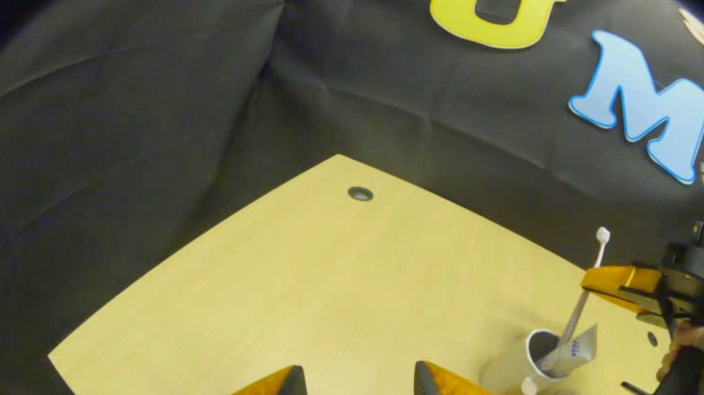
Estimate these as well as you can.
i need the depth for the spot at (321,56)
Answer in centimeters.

~76.2 centimeters

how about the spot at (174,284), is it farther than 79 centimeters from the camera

No

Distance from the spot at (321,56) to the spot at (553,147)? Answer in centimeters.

~66.2 centimeters

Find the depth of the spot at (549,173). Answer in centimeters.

~59.2 centimeters

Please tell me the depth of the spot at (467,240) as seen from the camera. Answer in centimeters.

~59.3 centimeters

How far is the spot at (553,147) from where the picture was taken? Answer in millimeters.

~567 millimeters

